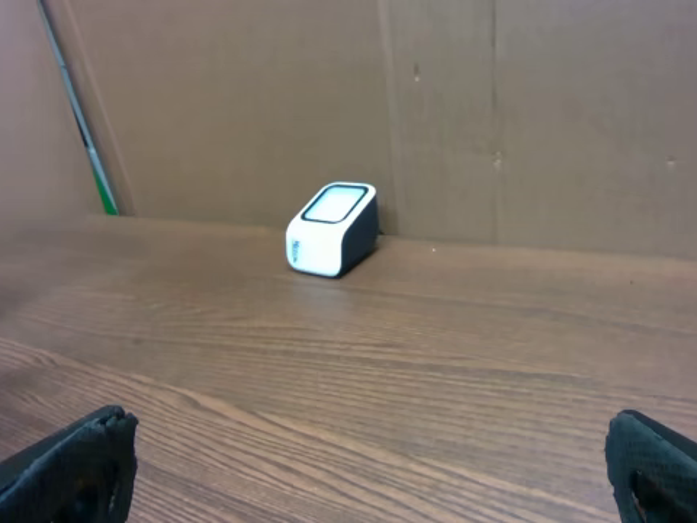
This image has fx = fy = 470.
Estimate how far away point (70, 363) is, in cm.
48.2
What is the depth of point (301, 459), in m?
0.336
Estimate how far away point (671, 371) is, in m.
0.380
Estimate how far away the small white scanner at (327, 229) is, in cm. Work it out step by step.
Actual size ≈ 12.0 cm
Endpoints: (288, 229), (378, 229)
Size in pixels = 378 - 288 = 90 px
Depth = focal length · actual size / size in pixels = 470 · 12.0 / 90 = 62.7 cm
